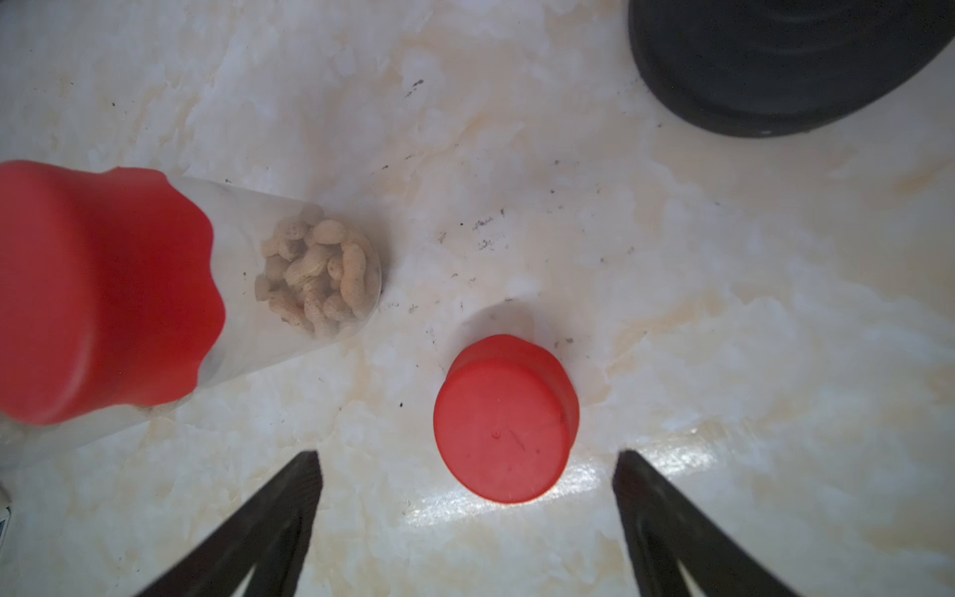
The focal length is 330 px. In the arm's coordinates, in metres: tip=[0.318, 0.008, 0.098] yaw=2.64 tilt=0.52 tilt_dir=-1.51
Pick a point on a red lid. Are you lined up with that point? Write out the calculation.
Red lid: at (505, 407)
Where the gripper would land: (504, 406)
Offset right in the image ≈ 0.000 m
Offset up in the image ≈ 0.000 m
Image right, in the arm's axes = (cos(yaw), sin(yaw)) = (cos(2.64), sin(2.64)) = (-0.877, 0.481)
Image up, in the arm's axes = (-sin(yaw), cos(yaw)) = (-0.481, -0.877)
Move = offset right × image right + offset up × image up = 0.000 × (-0.877, 0.481) + 0.000 × (-0.481, -0.877) = (0.000, 0.000) m
New position = tip + move = (0.318, 0.008) + (0.000, 0.000) = (0.318, 0.008) m
Distance to move = √(0.000² + 0.000²) = 0.000 m
Lined up (within 0.02 m)? 0.000 < 0.02, so yes
